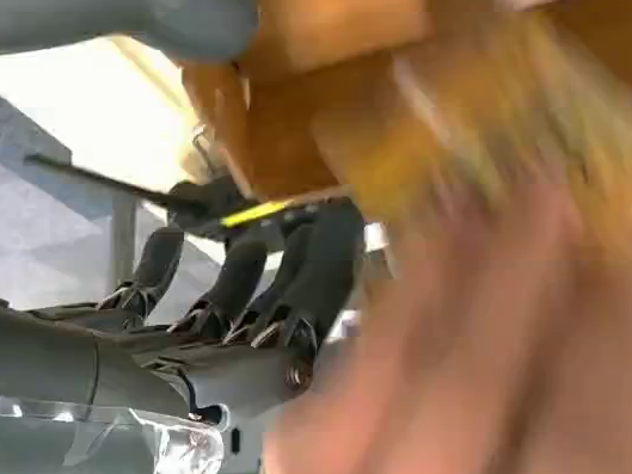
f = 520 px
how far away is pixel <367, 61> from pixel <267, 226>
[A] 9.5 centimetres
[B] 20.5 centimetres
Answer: [B] 20.5 centimetres
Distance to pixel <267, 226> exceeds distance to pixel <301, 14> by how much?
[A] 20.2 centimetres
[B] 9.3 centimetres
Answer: [A] 20.2 centimetres
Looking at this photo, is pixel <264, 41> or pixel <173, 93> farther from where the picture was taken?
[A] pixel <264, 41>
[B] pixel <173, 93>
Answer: [B] pixel <173, 93>
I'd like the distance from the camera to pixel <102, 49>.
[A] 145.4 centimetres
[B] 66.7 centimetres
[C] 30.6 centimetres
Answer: [C] 30.6 centimetres
